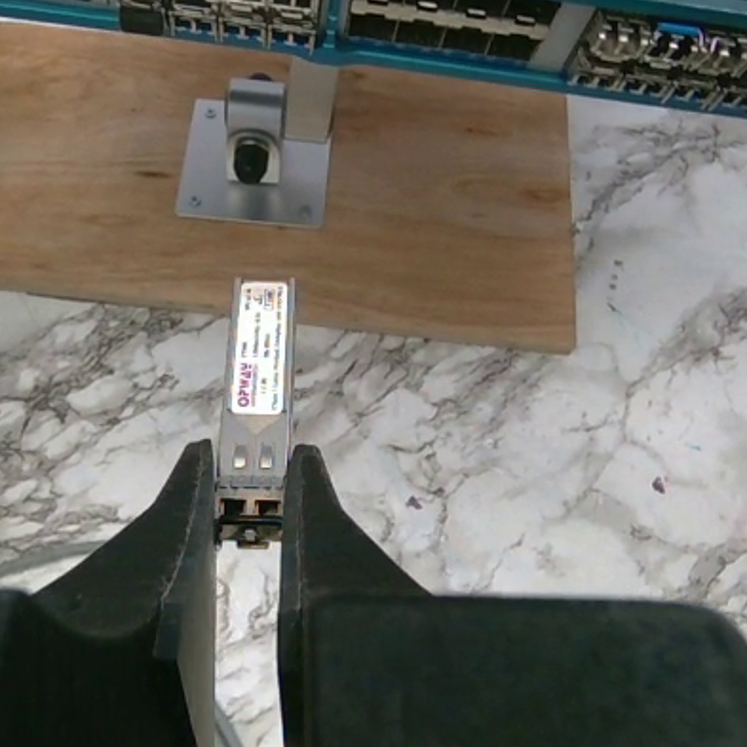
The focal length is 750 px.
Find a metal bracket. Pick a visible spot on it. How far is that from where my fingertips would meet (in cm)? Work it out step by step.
Where the fingertips would meet: at (259, 461), depth ≈ 14.9 cm
Metal bracket: at (259, 172), depth ≈ 47.5 cm
Ahead = object depth - fingertip depth = 47.5 - 14.9 = 32.6 cm
Right of the fingertips ≈ -1.5 cm
Down from the fingertips ≈ -14.3 cm
Total distance = √(ahead² + right² + down²) = √(32.6² + (-1.5)² + (-14.3)²) = 35.6 cm
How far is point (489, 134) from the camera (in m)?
0.536
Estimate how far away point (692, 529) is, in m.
0.446
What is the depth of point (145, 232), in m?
0.497
